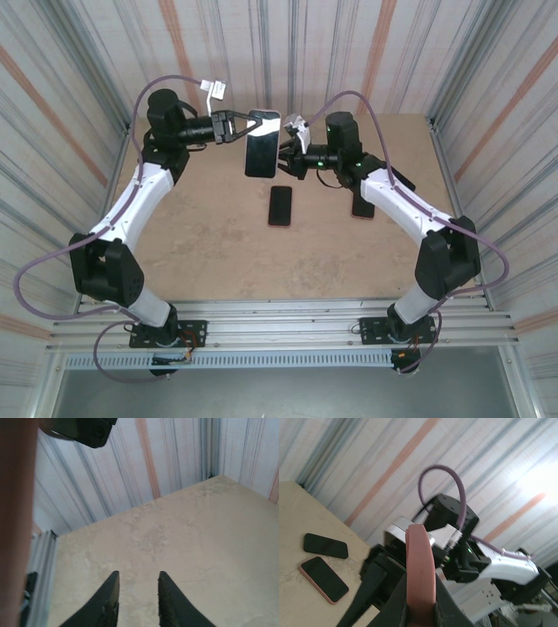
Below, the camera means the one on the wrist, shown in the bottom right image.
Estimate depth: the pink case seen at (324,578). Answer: 19 in.
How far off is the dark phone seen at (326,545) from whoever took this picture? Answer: 23 in.
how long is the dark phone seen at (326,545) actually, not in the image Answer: 6 in.
